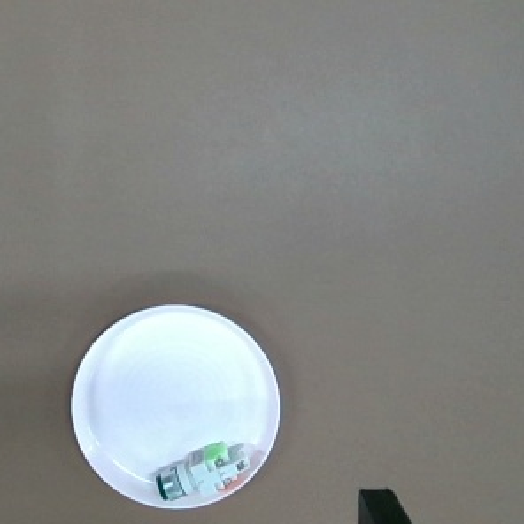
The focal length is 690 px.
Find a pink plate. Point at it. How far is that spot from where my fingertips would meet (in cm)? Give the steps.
Where the fingertips would meet: at (157, 505), depth ≈ 16.4 cm
Pink plate: at (165, 386), depth ≈ 61.8 cm
Ahead = object depth − fingertip depth = 61.8 − 16.4 = 45.4 cm
Right of the fingertips ≈ -2.2 cm
Down from the fingertips ≈ 5.8 cm
Total distance = √(ahead² + right² + down²) = √(45.4² + (-2.2)² + 5.8²) = 45.8 cm
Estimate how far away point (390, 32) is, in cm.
59.4
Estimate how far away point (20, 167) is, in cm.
60.6
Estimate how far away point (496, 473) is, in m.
0.624
